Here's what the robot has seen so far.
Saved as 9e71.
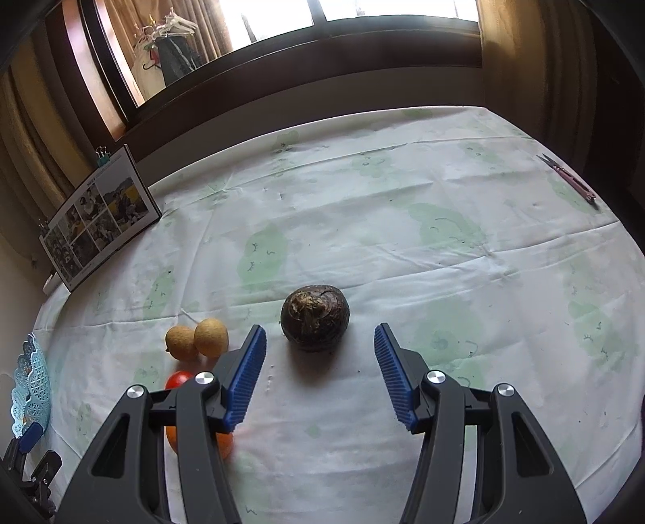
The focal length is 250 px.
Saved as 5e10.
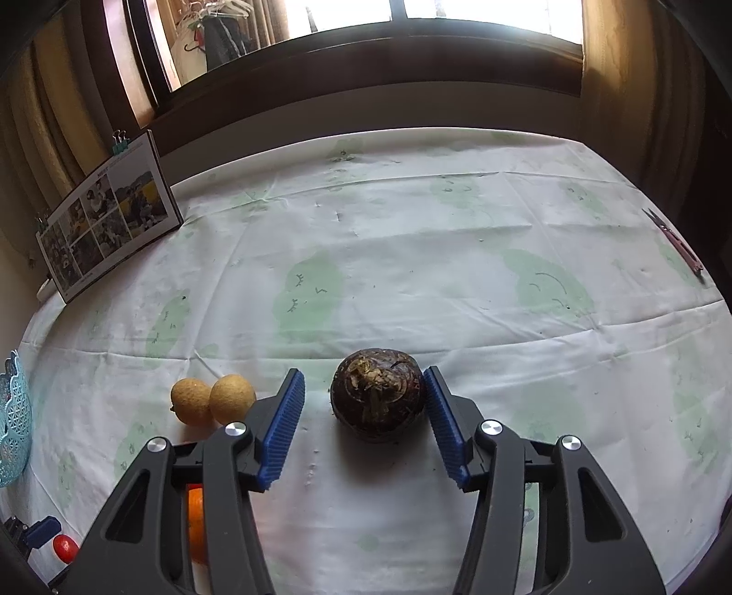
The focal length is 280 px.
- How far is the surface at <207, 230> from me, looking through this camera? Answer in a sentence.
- Measured from the camera, the surface at <207, 230> is 264 mm away.
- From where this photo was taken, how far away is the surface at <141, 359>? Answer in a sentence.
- The surface at <141, 359> has a depth from the camera of 165 mm.
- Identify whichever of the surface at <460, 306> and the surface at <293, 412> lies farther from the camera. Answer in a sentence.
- In this photo, of the surface at <460, 306> and the surface at <293, 412>, the more distant one is the surface at <460, 306>.
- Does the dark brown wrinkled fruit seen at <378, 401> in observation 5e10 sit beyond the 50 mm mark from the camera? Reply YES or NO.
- YES.
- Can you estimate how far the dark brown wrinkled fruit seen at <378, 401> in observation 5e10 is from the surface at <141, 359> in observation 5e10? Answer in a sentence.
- The surface at <141, 359> in observation 5e10 and the dark brown wrinkled fruit seen at <378, 401> in observation 5e10 are 191 mm apart.
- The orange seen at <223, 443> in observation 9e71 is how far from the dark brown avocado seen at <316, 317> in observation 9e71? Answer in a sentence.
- The distance separating the dark brown avocado seen at <316, 317> in observation 9e71 and the orange seen at <223, 443> in observation 9e71 is roughly 89 mm.
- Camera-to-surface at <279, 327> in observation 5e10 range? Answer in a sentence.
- The picture puts the surface at <279, 327> in observation 5e10 at a depth of 163 mm.
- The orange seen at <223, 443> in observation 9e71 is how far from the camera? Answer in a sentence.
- The orange seen at <223, 443> in observation 9e71 sits 100 mm from the camera.
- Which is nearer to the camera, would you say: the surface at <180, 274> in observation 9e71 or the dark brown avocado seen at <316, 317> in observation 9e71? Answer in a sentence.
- Checking the surface at <180, 274> in observation 9e71 against the dark brown avocado seen at <316, 317> in observation 9e71, the one with less depth is the dark brown avocado seen at <316, 317> in observation 9e71.
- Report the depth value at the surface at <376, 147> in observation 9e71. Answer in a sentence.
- From where the picture was taken, the surface at <376, 147> in observation 9e71 is about 281 mm away.
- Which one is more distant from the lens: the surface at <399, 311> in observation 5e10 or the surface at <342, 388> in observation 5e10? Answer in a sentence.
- Given the surface at <399, 311> in observation 5e10 and the surface at <342, 388> in observation 5e10, the farther one from the lens is the surface at <399, 311> in observation 5e10.
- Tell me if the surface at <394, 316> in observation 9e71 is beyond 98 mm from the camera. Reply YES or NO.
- YES.
